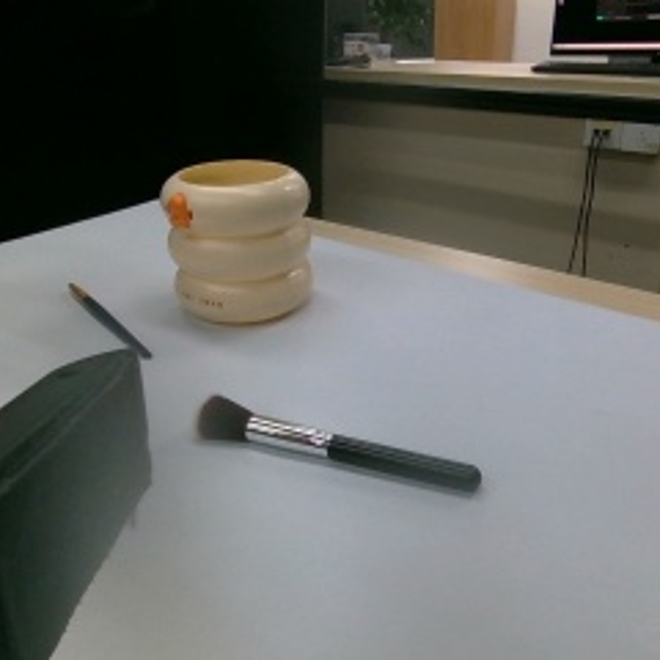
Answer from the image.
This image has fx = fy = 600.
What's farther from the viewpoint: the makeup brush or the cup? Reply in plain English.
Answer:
The cup sits farther back.
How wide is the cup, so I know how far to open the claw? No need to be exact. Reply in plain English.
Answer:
10cm
